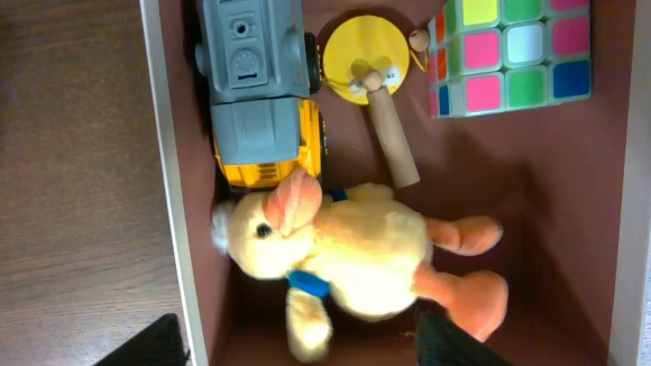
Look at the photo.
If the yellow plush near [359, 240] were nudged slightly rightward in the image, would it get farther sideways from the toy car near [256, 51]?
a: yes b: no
a
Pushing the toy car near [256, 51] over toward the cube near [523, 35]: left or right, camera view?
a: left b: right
b
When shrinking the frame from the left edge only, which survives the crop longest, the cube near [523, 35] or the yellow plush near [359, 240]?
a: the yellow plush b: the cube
b
